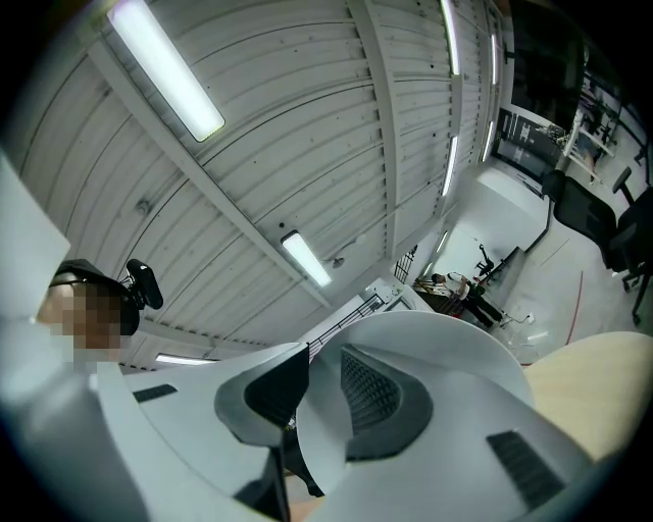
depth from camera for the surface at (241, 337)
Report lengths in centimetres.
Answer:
293.6 centimetres.
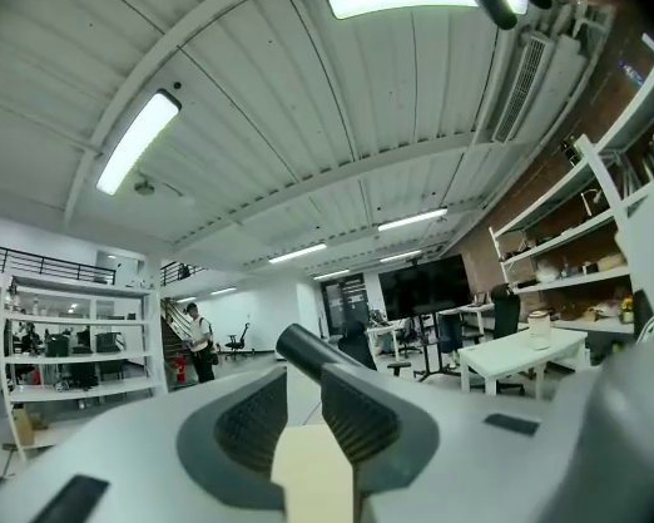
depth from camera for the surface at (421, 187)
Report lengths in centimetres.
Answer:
297.8 centimetres.
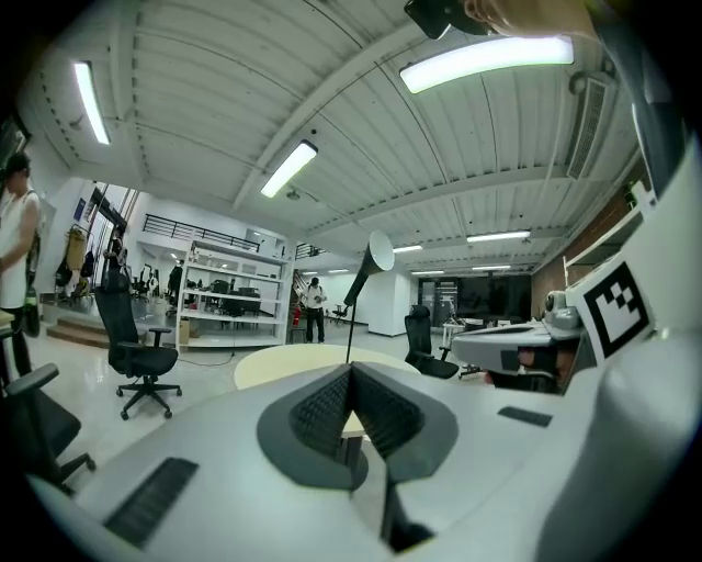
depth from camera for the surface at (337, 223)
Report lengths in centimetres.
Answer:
362.7 centimetres.
